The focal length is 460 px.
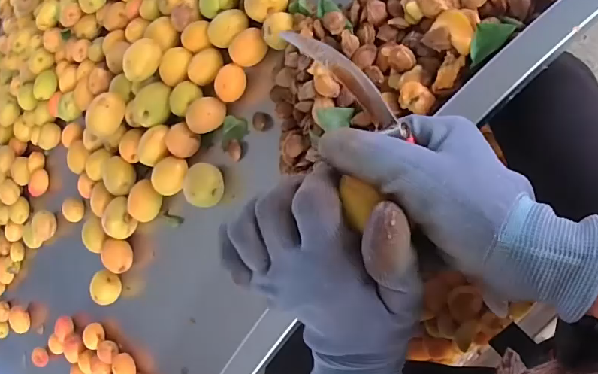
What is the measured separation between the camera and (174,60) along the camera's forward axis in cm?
47.5

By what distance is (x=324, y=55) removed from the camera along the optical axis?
218mm

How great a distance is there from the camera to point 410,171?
0.609 feet

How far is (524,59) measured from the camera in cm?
28.7

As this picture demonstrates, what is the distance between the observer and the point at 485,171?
189 millimetres

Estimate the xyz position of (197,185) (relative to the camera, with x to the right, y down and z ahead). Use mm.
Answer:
(-101, -5, 449)

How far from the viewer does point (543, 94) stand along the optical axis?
320 millimetres

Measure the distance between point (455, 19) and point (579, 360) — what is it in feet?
0.834

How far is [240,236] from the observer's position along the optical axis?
0.236m

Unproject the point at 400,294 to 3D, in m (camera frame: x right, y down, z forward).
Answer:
(0.047, 0.050, 0.209)

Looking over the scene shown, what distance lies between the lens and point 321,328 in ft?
0.767

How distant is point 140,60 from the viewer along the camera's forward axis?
462 millimetres

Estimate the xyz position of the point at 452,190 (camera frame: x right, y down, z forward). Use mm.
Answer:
(61, 1, 180)
